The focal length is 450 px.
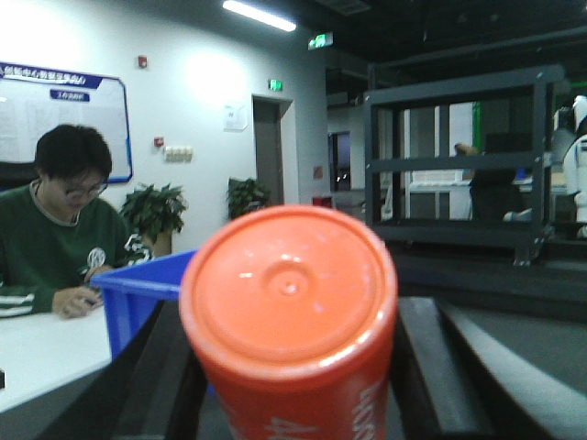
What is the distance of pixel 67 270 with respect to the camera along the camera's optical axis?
4.556 ft

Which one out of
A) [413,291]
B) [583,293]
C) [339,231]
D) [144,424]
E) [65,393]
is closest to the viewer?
[144,424]

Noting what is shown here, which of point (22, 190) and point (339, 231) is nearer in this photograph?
point (339, 231)

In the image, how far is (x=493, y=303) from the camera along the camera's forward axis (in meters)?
1.107

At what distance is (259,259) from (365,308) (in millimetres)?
26

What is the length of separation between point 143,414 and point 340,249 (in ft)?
0.166

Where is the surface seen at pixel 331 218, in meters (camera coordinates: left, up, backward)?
(-0.010, -0.003, -0.109)

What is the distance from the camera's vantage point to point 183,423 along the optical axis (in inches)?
3.46

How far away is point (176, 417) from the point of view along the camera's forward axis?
0.082 metres

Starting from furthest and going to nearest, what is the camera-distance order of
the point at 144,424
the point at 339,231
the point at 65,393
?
the point at 65,393 → the point at 339,231 → the point at 144,424

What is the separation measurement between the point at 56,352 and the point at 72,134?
62.9 cm

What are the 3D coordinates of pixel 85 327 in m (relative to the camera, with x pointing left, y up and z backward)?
(0.514, -0.304, -1.151)

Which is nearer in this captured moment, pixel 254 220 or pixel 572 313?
pixel 254 220

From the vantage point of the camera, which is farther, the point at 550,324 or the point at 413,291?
the point at 413,291

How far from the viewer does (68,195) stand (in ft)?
4.338

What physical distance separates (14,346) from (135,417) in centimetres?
116.5

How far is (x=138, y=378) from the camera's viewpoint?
0.090 m

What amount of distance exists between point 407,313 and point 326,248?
2.3 centimetres

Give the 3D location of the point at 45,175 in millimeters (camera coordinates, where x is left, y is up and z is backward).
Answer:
(698, 89, -1306)

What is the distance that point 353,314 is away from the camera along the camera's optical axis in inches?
3.52

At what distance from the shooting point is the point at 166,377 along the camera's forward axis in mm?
90

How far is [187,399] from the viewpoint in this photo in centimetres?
9.1

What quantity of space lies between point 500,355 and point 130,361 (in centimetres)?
7.3
